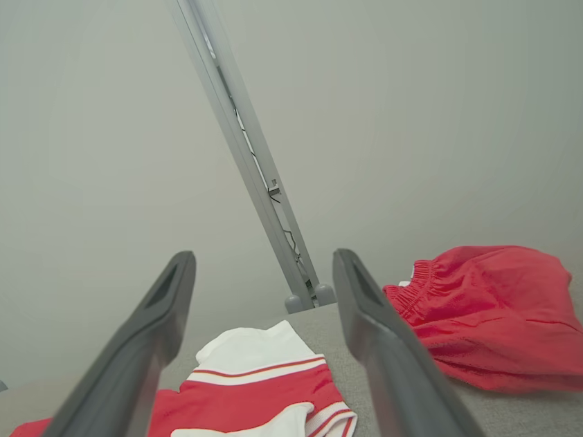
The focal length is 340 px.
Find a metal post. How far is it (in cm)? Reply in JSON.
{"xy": [194, 12], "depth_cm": 60.7}
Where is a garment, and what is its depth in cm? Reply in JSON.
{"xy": [483, 302], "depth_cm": 25.9}
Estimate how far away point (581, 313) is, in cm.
26.3
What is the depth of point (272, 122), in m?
0.663
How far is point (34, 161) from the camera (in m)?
0.744
